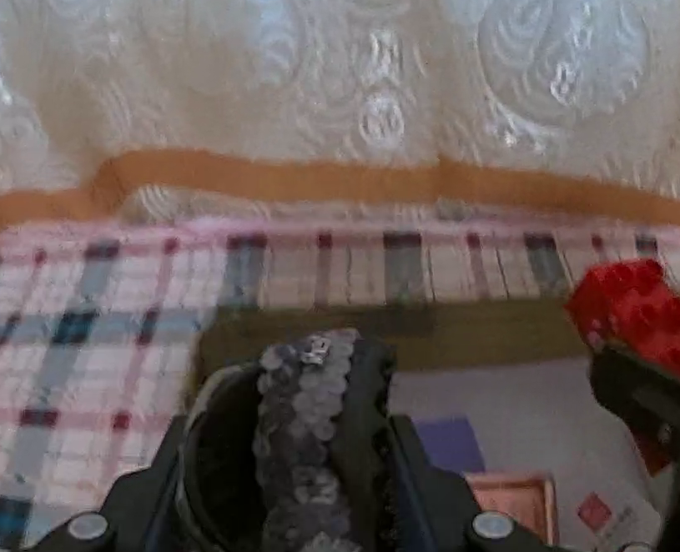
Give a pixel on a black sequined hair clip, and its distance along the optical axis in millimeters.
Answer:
(305, 482), 94 millimeters

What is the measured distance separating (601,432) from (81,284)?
27.3 centimetres

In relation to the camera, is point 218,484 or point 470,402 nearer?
point 218,484

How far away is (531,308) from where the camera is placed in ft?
0.641

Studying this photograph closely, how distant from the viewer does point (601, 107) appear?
0.824 feet

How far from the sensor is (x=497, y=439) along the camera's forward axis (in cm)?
19.3

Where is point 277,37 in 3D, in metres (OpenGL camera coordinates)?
(-0.028, 0.115, -0.225)

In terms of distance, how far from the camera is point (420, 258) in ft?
0.907

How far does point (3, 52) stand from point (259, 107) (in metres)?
0.142

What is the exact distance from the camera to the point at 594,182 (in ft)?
0.953

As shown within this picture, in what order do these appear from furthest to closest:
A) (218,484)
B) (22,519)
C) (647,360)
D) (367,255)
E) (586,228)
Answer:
(586,228) > (367,255) > (22,519) > (647,360) > (218,484)

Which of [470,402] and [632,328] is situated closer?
[632,328]

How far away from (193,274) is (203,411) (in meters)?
0.178

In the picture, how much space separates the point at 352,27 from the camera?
21.9cm

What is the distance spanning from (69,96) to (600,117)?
11.76 inches

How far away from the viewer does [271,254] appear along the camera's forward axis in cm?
27.2

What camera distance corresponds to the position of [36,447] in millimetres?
186

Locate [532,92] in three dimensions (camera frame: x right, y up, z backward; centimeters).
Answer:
(10.6, 10.0, -25.2)

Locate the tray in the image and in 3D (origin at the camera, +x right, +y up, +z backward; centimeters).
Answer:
(472, 328), at (5.3, -2.0, -19.9)
